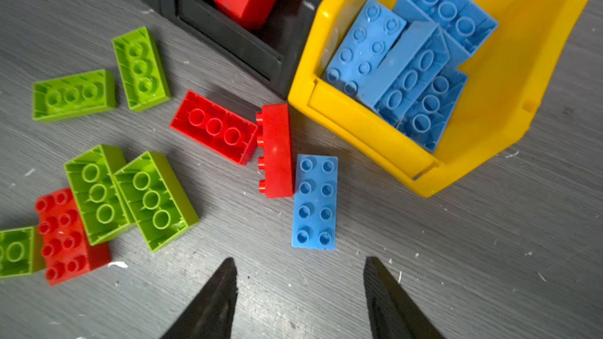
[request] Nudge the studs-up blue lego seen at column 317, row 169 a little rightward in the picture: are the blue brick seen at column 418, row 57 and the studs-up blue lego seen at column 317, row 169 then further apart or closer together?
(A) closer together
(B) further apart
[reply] (A) closer together
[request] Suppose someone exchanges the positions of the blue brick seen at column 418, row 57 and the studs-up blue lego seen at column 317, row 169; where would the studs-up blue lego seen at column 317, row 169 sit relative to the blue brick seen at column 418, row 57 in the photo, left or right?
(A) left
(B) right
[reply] (B) right
